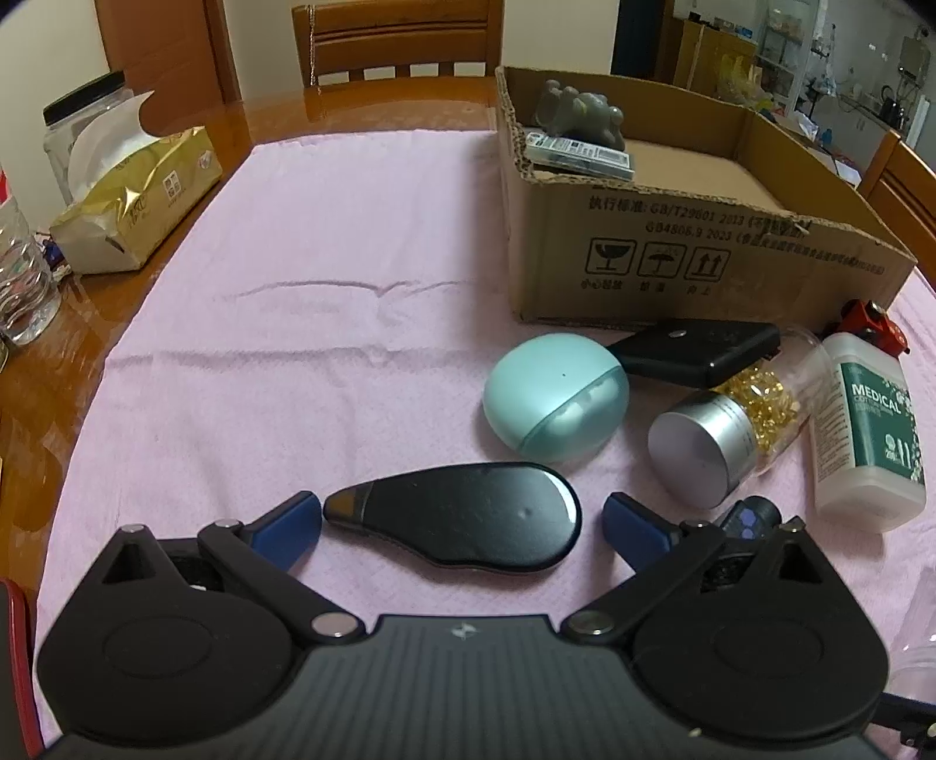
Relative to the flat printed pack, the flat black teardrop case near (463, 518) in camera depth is closer.
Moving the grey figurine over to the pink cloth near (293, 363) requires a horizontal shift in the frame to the left.
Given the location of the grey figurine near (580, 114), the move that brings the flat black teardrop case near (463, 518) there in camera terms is 90 mm right, 254 mm up and 147 mm forward.
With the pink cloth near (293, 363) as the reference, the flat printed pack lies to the right in the picture.
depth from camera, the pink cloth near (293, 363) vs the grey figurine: closer
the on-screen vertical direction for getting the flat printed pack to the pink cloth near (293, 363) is down
